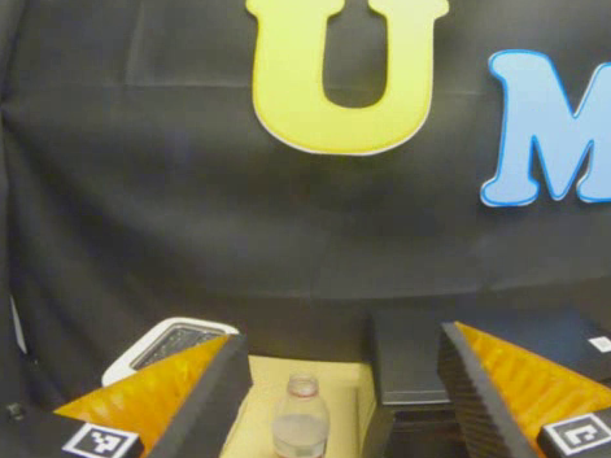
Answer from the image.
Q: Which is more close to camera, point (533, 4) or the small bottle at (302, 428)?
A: The small bottle at (302, 428)
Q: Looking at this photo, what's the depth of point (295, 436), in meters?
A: ~0.395 m
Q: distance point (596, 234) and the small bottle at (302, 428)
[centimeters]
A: ~66.7 cm
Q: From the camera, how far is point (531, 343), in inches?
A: ~19.0 in
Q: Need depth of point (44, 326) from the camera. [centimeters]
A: ~77.3 cm
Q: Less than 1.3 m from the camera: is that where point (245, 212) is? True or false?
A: True
